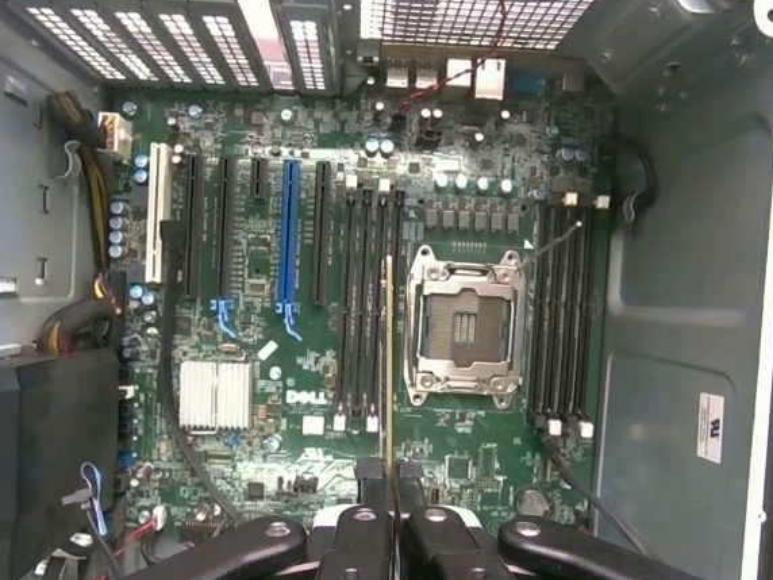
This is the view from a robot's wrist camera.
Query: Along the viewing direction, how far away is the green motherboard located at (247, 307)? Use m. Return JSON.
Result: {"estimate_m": 0.345}
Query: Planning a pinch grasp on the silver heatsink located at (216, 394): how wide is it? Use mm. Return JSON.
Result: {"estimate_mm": 47}
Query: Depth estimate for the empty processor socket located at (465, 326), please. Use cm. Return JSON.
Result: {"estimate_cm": 34.4}
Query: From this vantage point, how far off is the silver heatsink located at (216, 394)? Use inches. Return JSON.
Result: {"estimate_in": 13.4}
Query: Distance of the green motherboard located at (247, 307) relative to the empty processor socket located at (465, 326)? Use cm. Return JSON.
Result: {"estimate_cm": 14.1}
